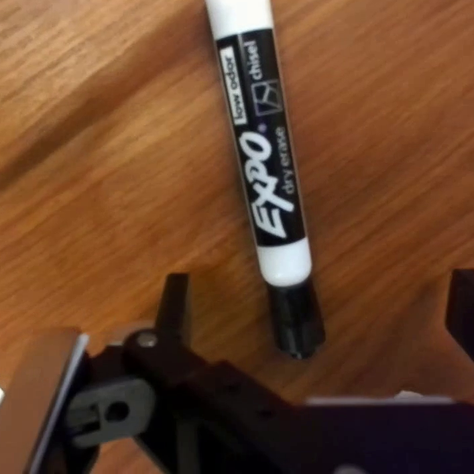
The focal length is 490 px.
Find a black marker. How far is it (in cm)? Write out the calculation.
Position in the image: (270, 172)
Opposite edges: (241, 177), (296, 167)
Apparent size = sqrt((296 - 241)**2 + (177 - 167)**2) = 56 px
True size ~ 1.7 cm
Depth = focal length * true size / apparent size = 490 * 1.7 / 56 = 14.9 cm
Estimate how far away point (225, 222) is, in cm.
16.1
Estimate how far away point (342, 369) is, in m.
0.17
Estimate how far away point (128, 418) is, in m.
0.11
